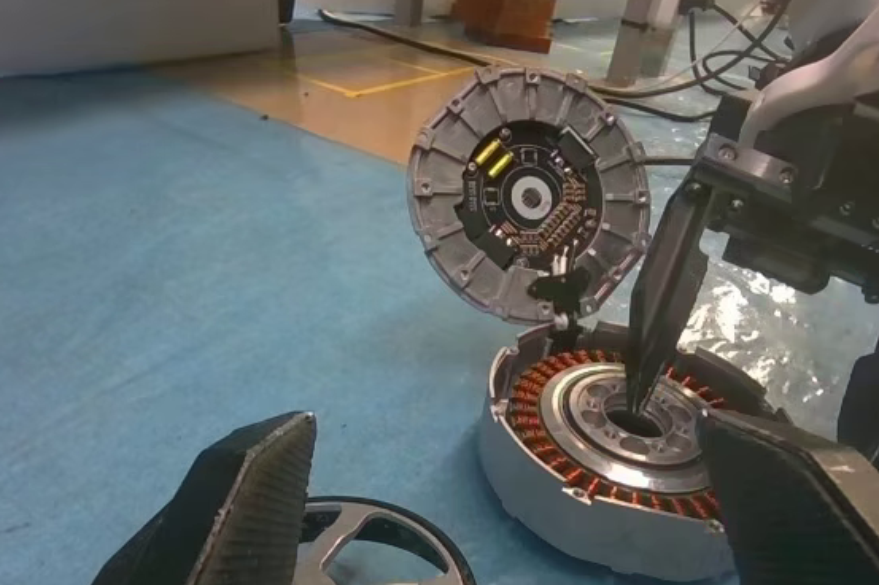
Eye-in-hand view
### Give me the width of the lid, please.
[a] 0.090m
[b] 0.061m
a

